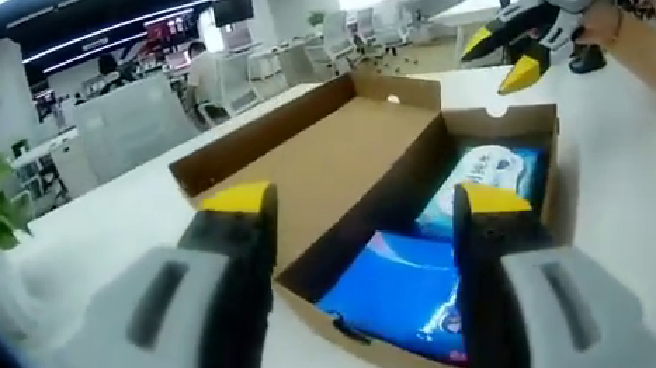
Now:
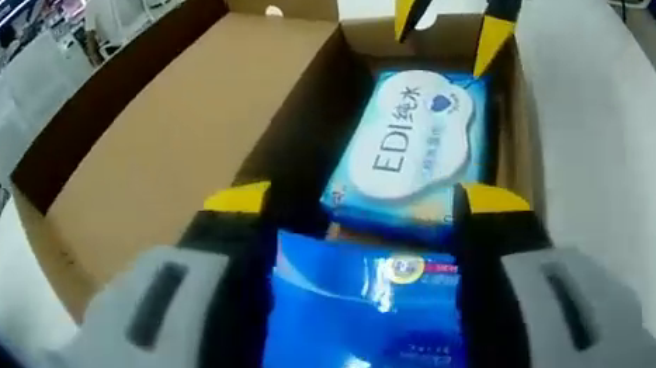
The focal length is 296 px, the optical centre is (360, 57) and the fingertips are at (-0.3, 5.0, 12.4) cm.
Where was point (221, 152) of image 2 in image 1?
[343, 191]
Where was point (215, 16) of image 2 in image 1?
[346, 98]
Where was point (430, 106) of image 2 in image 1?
[496, 166]
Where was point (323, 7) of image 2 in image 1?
[430, 99]
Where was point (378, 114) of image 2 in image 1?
[461, 171]
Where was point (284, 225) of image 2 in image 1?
[384, 229]
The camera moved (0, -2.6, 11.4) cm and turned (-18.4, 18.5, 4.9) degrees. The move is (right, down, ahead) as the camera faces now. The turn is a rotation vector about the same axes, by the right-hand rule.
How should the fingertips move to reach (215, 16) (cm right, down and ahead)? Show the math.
In image 1: (346, 98)
Lens distortion: too large to triangulate
Depth by eye ~ 29.9 cm
Right of the camera ~ -16.1 cm
Down from the camera ~ -4.6 cm
From the fingertips = (right, down, depth) - fingertips = (-16.1, -4.6, 29.9) - (-0.3, 5.0, 12.4) = (-15.8, -9.6, 17.5) cm
Would the fingertips close on that exact spot? no
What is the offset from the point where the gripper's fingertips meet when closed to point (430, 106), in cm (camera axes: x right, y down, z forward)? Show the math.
In image 1: (496, 166)
Lens distortion: too large to triangulate
Depth by eye ~ 19.9 cm
Right of the camera ~ 4.9 cm
Down from the camera ~ 3.4 cm
From the fingertips = (right, down, depth) - fingertips = (4.9, 3.4, 19.9) - (-0.3, 5.0, 12.4) = (5.2, -1.6, 7.5) cm
Would the fingertips close on that exact spot? no
